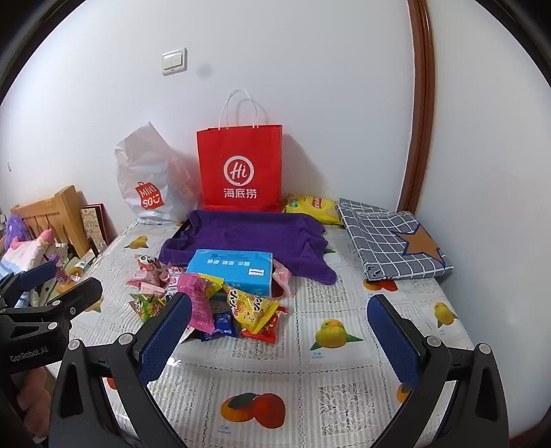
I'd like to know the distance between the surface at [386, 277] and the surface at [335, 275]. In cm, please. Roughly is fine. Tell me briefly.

Measured point to point, the surface at [386, 277] and the surface at [335, 275] are 11 cm apart.

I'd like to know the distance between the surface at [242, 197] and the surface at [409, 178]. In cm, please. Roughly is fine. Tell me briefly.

Measured point to point, the surface at [242, 197] and the surface at [409, 178] are 57 cm apart.

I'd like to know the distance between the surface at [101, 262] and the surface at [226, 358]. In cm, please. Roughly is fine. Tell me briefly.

Measured point to point, the surface at [101, 262] and the surface at [226, 358] are 46 cm apart.

